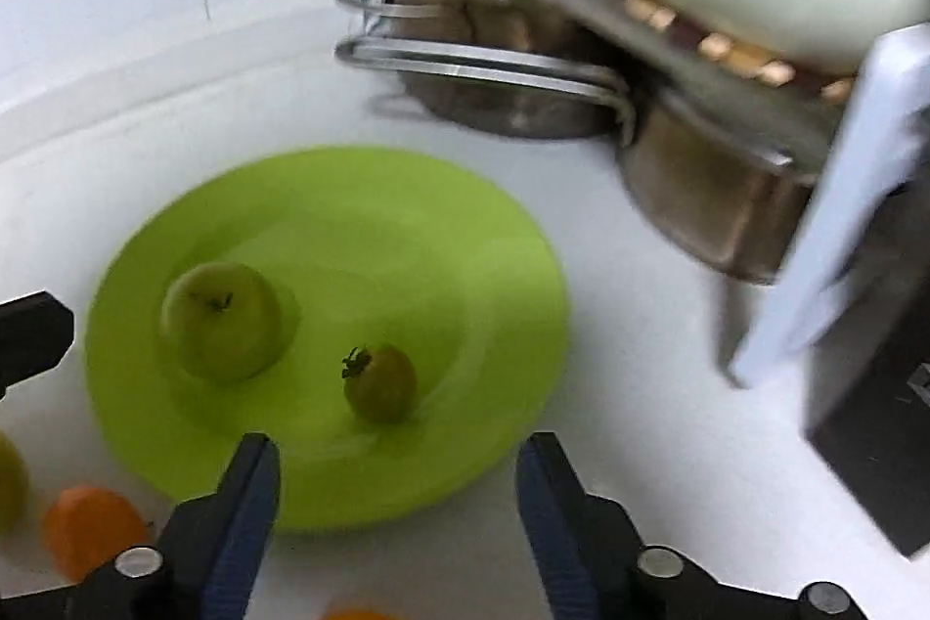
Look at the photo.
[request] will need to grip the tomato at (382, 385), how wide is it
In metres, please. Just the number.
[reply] 0.028
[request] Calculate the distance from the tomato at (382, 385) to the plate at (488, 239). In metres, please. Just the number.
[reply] 0.105
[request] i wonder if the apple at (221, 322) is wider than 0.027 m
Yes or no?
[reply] Yes.
